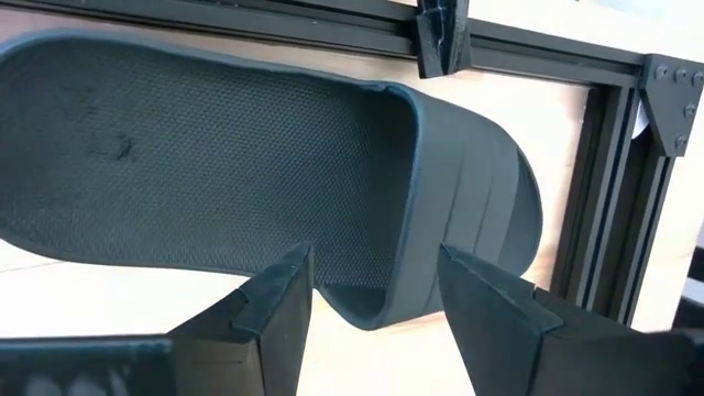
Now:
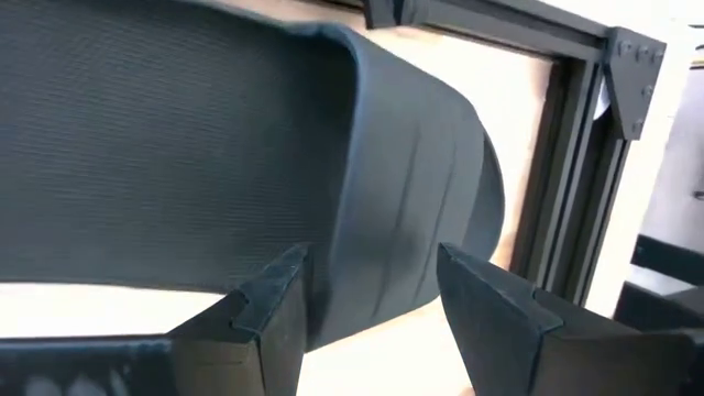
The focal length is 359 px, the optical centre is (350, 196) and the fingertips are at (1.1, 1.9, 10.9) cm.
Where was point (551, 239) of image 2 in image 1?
[592, 249]
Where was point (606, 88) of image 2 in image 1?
[644, 110]
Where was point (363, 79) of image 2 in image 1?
[421, 127]
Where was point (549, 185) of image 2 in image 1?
[588, 199]
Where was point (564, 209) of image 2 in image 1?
[605, 221]
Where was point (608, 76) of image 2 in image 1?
[645, 99]
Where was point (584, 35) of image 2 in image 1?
[618, 64]
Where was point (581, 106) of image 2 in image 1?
[618, 126]
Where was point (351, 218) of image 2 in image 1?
[411, 229]
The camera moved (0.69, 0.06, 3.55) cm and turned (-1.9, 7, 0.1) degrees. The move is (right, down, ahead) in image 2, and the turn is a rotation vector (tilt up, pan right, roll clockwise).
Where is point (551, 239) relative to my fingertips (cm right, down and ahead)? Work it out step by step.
In image 1: (592, 249)
Lens distortion: small, but the parallax is too slight for a reliable depth
Depth ≈ 23.0 cm
Right of the camera = (x - centre x) * depth / focal length = (551 - 350) * 23.0 / 359 = 12.9 cm
Down from the camera = (y - centre y) * depth / focal length = (239 - 196) * 23.0 / 359 = 2.8 cm
Offset = (right, down, depth) - fingertips = (12.9, 2.8, 23.0) - (1.1, 1.9, 10.9) = (11.8, 0.9, 12.1) cm
Would closing now pinch that exact spot? no
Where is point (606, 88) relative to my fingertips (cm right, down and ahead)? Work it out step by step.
In image 1: (644, 110)
Lens distortion: small
Without the rotation = (644, 110) rotated by (1.9, -7, -0.1) degrees = (579, 105)
Parallax in x = 579 - 606 = -27 px
Pixels from centre = 579 - 350 = 229 px
Depth = (focal length * move right - pixels from centre * move ahead) / parallax = (359 * 0.69 - 229 * 3.55) / (-27) = (247.71 - 812.95) / (-27) = -565.24 / (-27) = 20.9 cm
Right of the camera ≈ 15.1 cm
Down from the camera ≈ -6.4 cm
Offset = (right, down, depth) - fingertips = (15.1, -6.4, 20.9) - (1.1, 1.9, 10.9) = (14.0, -8.3, 10.0) cm
Would closing now pinch that exact spot? no
